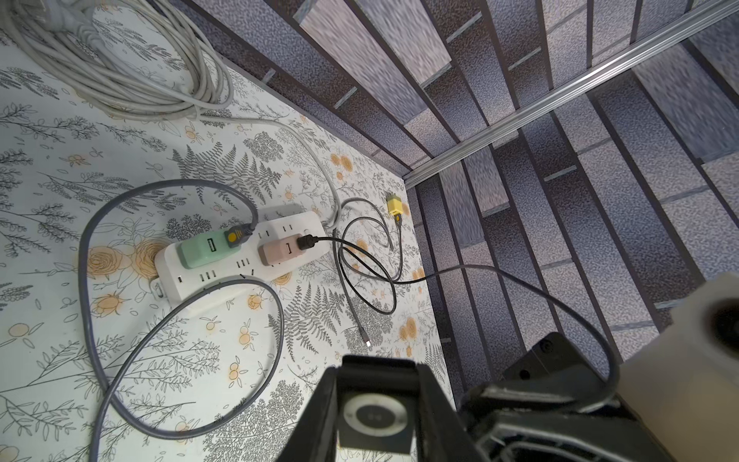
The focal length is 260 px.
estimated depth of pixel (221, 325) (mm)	304
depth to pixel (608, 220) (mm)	594
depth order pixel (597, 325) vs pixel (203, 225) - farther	pixel (597, 325)
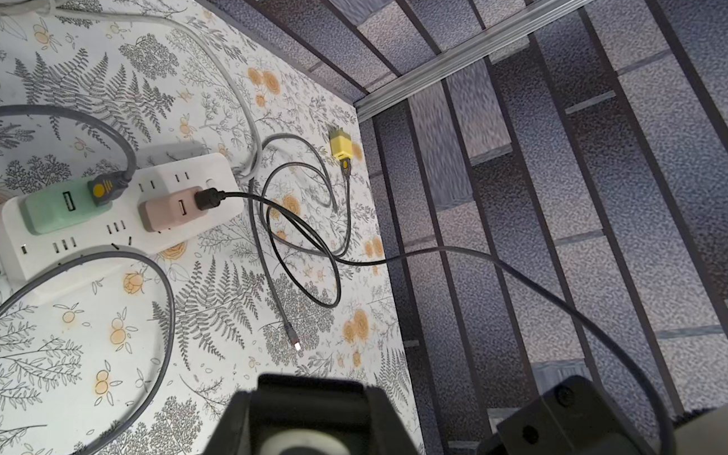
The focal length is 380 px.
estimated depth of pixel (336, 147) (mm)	701
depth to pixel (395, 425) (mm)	83
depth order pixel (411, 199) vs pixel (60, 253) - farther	pixel (411, 199)
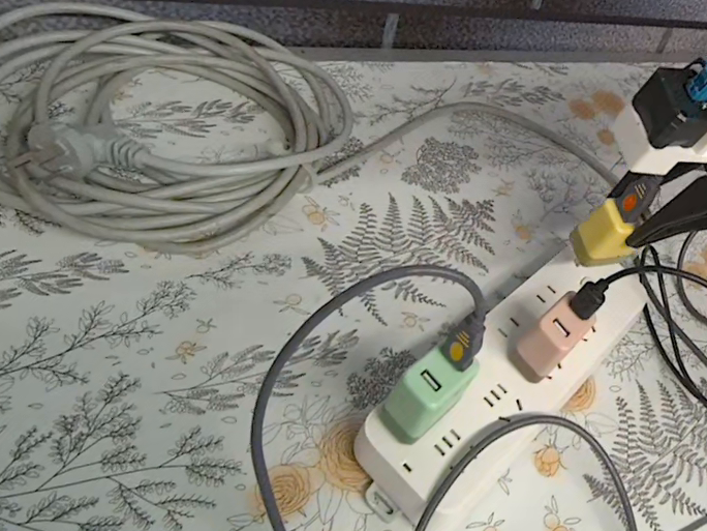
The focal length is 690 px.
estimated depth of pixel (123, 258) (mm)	498
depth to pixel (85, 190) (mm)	489
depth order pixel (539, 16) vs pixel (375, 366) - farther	pixel (539, 16)
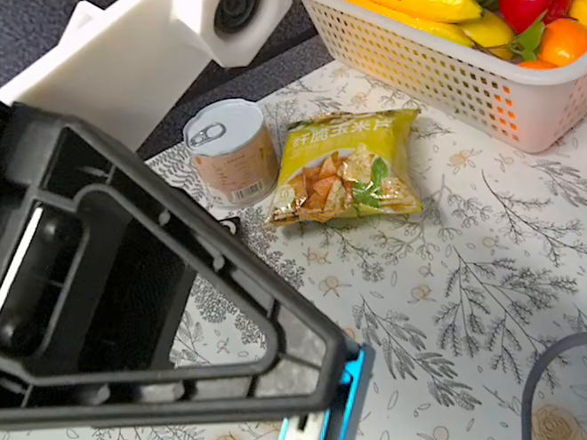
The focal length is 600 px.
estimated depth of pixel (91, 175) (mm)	144
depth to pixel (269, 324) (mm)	134
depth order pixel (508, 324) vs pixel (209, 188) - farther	pixel (209, 188)
